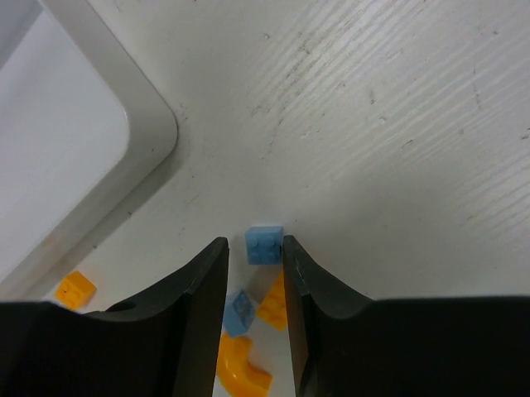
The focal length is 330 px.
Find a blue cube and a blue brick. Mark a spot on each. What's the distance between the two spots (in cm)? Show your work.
Blue cube: at (262, 239), depth ≈ 15.1 cm
Blue brick: at (240, 312), depth ≈ 15.7 cm
Gap across the image ≈ 3.7 cm
Depth gap = 15.7 − 15.1 = 0.6 cm
Total distance = √(gap across the image² + depth gap²) = √(3.7² + 0.6²) = 3.7 cm
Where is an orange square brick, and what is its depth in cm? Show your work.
Location: (74, 293)
Edge pixels: (62, 280), (87, 302)
Span in the image = √((87 − 62)² + (302 − 280)²) = 33 px
Real span ≈ 1.9 cm
Distance = focal length × real span / span in the image = 330 × 1.9 / 33 = 19.0 cm
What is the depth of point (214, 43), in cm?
14.6
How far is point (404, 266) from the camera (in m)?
0.14
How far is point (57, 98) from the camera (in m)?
0.17
